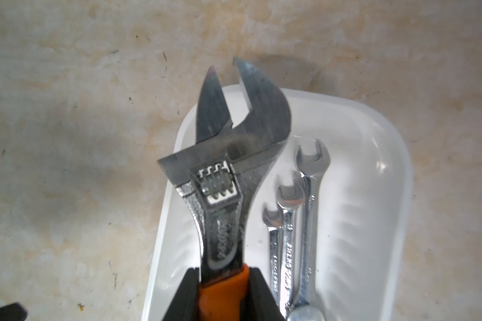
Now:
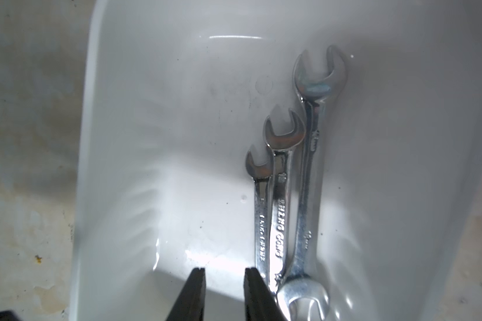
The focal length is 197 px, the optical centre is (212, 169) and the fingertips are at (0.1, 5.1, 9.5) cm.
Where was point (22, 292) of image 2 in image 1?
out of view
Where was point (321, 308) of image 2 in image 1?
out of view
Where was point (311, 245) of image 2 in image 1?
[311, 279]
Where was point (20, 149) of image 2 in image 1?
[73, 209]
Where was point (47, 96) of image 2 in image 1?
[102, 167]
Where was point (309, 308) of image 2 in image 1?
out of view
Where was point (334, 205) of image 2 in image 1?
[326, 249]
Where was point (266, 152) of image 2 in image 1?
[277, 210]
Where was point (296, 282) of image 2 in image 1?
[301, 309]
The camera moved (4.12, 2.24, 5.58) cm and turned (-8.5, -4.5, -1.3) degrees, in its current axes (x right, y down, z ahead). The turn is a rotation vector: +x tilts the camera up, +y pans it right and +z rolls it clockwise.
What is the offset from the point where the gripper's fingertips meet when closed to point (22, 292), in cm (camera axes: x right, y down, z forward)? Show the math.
Same point in image 1: out of view, so can't triangulate
Depth by eye: about 20.6 cm
Right of the camera: about -19.9 cm
Down from the camera: about 12.1 cm
Offset = (right, down, depth) - fingertips = (-19.9, 12.1, 20.6) - (0.1, 5.1, 9.5) = (-20.0, 7.0, 11.1) cm
Would closing now pinch that exact spot? no
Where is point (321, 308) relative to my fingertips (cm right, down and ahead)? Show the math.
Same point in image 1: out of view, so can't triangulate
Depth by eye: about 13.3 cm
Right of the camera: about 7.4 cm
Down from the camera: about 8.8 cm
Offset = (right, down, depth) - fingertips = (7.4, 8.8, 13.3) - (0.1, 5.1, 9.5) = (7.3, 3.7, 3.8) cm
Would closing now pinch that exact spot? no
